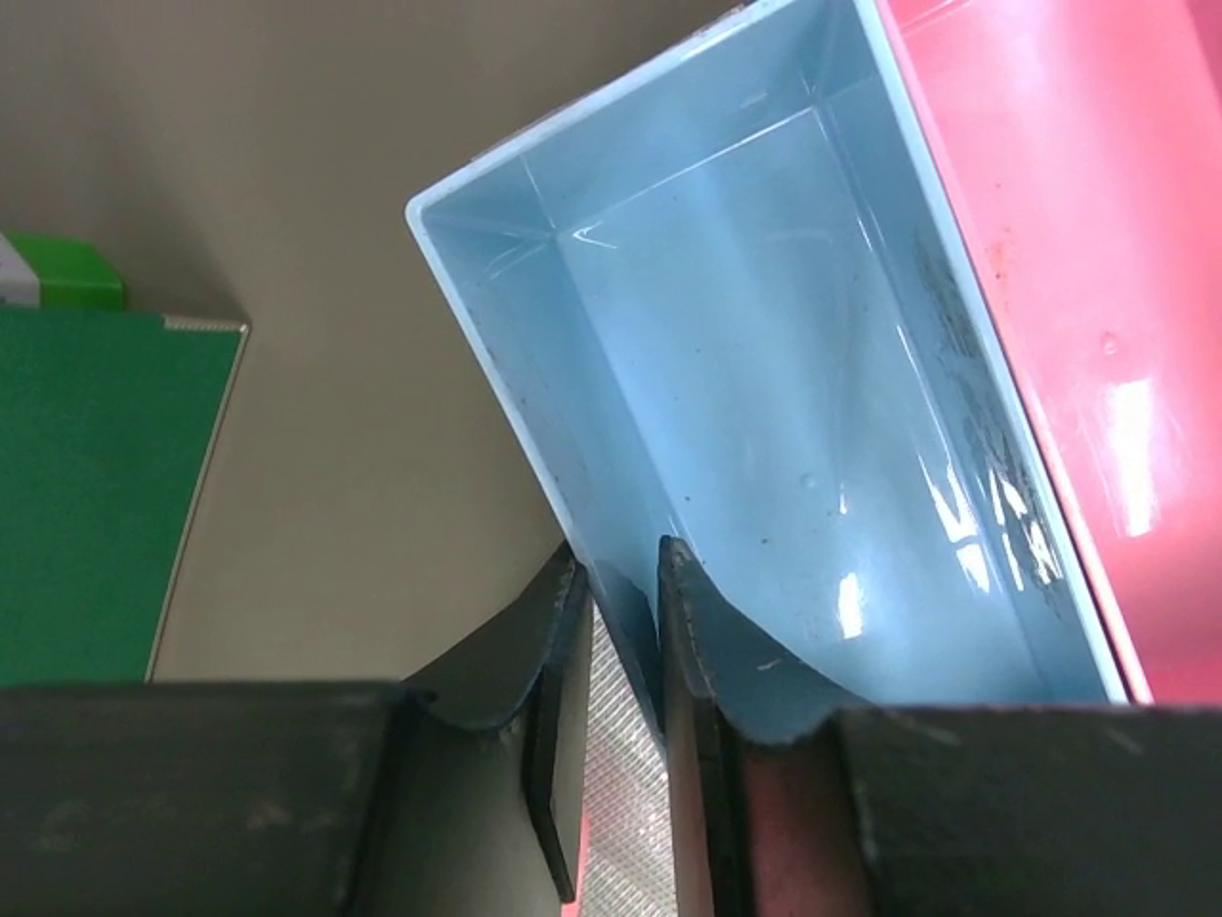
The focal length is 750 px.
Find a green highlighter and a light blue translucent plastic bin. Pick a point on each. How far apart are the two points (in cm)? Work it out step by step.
Green highlighter: at (44, 272), depth ≈ 19.2 cm
Light blue translucent plastic bin: at (707, 277), depth ≈ 18.3 cm
Difference in the image plane ≈ 17.1 cm
Depth difference = 19.2 − 18.3 = 0.9 cm
Total distance = √(difference in the image plane² + depth difference²) = √(17.1² + 0.9²) = 17.1 cm
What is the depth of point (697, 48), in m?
0.116
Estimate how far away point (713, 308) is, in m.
0.185
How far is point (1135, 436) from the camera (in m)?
0.172
